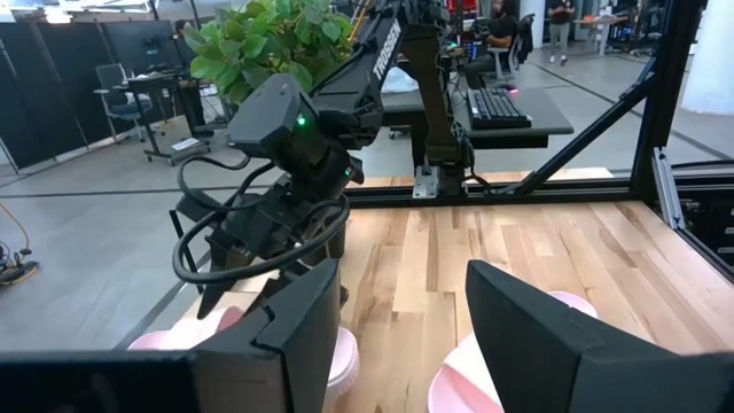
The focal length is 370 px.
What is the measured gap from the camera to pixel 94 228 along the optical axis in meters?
2.707

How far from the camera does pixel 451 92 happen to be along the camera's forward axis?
67.1 cm

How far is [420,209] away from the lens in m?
0.787

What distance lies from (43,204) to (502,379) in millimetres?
4292

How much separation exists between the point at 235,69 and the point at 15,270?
2728 millimetres

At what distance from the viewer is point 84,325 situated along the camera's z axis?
1804 millimetres

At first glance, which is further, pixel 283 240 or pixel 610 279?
pixel 610 279

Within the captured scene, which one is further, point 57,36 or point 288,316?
point 57,36

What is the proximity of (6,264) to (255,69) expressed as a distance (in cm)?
284.8

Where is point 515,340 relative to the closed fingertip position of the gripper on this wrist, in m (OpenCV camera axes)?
(0.020, 0.008, -0.033)

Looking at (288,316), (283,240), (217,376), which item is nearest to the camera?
(217,376)

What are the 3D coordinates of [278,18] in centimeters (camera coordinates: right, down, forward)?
(-11.7, -24.3, 46.9)

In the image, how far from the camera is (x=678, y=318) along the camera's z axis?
18.05 inches

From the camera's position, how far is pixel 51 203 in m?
3.242

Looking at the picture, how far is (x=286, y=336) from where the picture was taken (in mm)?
62

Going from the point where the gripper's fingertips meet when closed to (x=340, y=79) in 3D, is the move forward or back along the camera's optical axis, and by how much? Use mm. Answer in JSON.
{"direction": "forward", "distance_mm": 259}

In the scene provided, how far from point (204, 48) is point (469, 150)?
51.1cm

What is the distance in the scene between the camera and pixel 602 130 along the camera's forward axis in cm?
68.2

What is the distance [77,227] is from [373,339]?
317.3 centimetres

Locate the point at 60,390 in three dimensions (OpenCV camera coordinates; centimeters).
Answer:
(-3.0, 1.8, 3.6)

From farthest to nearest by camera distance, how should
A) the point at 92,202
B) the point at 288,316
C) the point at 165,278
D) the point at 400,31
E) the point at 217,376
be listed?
the point at 92,202, the point at 165,278, the point at 400,31, the point at 288,316, the point at 217,376

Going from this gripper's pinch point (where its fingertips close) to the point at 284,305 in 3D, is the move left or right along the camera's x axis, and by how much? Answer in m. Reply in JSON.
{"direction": "left", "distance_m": 0.027}

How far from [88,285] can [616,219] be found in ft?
8.330

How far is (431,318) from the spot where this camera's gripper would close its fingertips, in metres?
0.424

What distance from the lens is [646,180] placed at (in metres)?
0.698

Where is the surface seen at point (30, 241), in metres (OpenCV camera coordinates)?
(-2.463, 0.228, 2.663)

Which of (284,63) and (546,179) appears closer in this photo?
(284,63)
